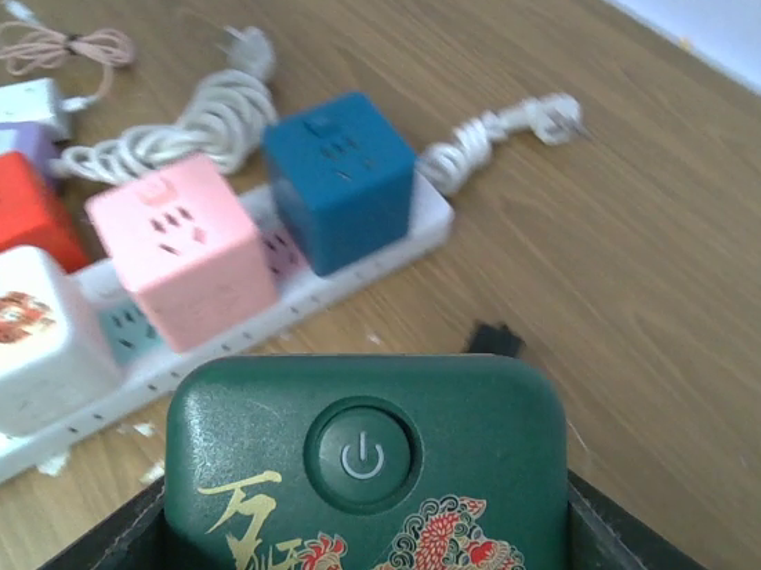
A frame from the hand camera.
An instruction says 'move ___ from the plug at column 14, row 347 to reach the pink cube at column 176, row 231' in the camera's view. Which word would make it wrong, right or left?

Left.

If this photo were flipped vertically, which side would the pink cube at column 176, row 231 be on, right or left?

Left.

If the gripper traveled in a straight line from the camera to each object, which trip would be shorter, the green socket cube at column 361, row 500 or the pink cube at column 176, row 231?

The green socket cube.

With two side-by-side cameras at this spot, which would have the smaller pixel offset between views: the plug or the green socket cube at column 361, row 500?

The plug.

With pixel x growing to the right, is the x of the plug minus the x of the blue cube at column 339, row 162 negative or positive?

Negative.

